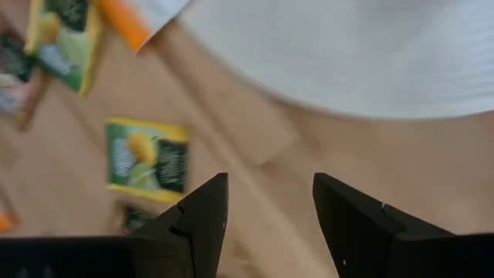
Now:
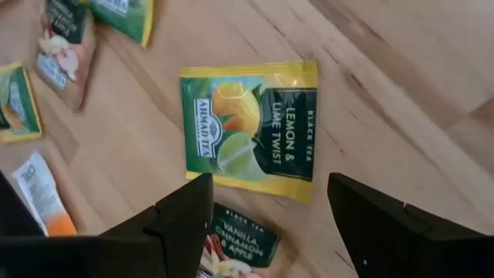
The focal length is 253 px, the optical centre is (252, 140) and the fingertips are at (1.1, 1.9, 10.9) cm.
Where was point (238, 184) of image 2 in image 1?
[143, 194]
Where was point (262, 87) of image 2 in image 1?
[158, 137]
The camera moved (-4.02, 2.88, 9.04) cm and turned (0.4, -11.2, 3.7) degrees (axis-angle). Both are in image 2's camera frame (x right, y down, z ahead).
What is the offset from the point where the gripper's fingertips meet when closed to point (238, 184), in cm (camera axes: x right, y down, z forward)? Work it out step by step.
In image 1: (143, 194)
Lens distortion: small
With the camera's turn undone = (143, 194) rotated by (-0.4, 11.2, -3.7) degrees = (201, 198)
Shift in x = 201 - 238 = -37 px
Pixels from centre = 201 - 252 = -51 px
Depth = (focal length * move right - pixels from centre * move ahead) / shift = (253 * (-4.02) - (-51) * 9.04) / (-37) = (-1017.06 - (-461.04)) / (-37) = -556.02 / (-37) = 15.0 cm
Right of the camera = (x - centre x) * depth / focal length = (238 - 252) * 15.0 / 253 = -0.8 cm
Down from the camera = (y - centre y) * depth / focal length = (184 - 140) * 15.0 / 253 = 2.6 cm
From the fingertips = (right, down, depth) - fingertips = (-0.8, 2.6, 15.0) - (1.1, 1.9, 10.9) = (-1.9, 0.7, 4.1) cm
Is that point where the fingertips would close? no
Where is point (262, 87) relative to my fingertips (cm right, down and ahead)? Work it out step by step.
In image 1: (158, 137)
Lens distortion: small
With the camera's turn undone = (158, 137) rotated by (-0.4, 11.2, -3.7) degrees = (211, 143)
Shift in y = 143 - 87 = 56 px
Pixels from centre = 143 - 140 = 3 px
Depth = (focal length * move down - pixels from centre * move ahead) / shift = (253 * 2.88 - 3 * 9.04) / 56 = (728.64 - 27.12) / 56 = 701.52 / 56 = 12.5 cm
Right of the camera = (x - centre x) * depth / focal length = (262 - 252) * 12.5 / 253 = 0.5 cm
Down from the camera = (y - centre y) * depth / focal length = (87 - 140) * 12.5 / 253 = -2.6 cm
From the fingertips = (right, down, depth) - fingertips = (0.5, -2.6, 12.5) - (1.1, 1.9, 10.9) = (-0.6, -4.5, 1.6) cm
Is that point where the fingertips would close? no
